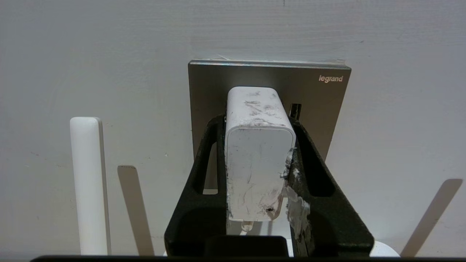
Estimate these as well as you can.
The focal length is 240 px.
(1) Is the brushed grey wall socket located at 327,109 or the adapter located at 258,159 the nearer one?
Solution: the adapter
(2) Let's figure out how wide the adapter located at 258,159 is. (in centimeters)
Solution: 2.8 centimeters, roughly.
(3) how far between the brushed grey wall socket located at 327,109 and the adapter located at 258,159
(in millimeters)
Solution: That's roughly 61 millimeters.
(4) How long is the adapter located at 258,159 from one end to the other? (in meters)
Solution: Approximately 0.070 meters.
